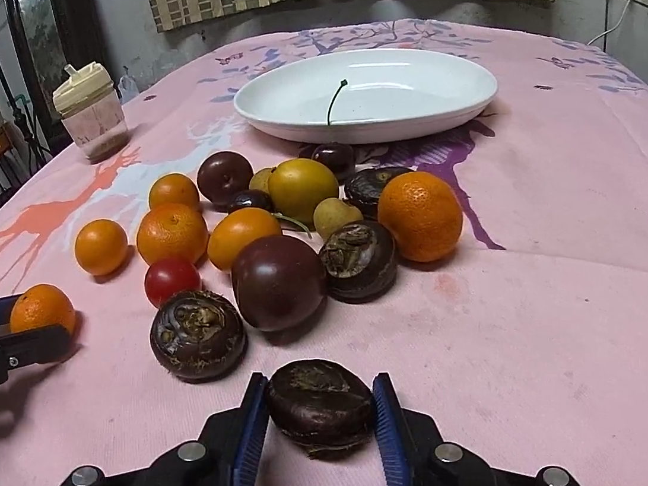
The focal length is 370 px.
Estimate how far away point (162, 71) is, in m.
1.080
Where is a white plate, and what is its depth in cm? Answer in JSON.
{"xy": [400, 92], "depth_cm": 33.7}
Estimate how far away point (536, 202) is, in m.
0.196
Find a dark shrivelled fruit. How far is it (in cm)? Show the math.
Position in the image: (317, 402)
Edge pixels: (270, 414), (371, 396)
Span in pixels = √((371 − 270)² + (414 − 396)²) = 103 px
Actual span ≈ 3.1 cm
Depth = focal length × actual span / span in pixels = 370 × 3.1 / 103 = 11.1 cm
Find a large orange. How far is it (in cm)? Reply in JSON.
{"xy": [419, 209], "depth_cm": 15.5}
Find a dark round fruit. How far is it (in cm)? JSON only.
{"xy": [199, 336], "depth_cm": 14.3}
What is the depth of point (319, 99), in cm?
35.2
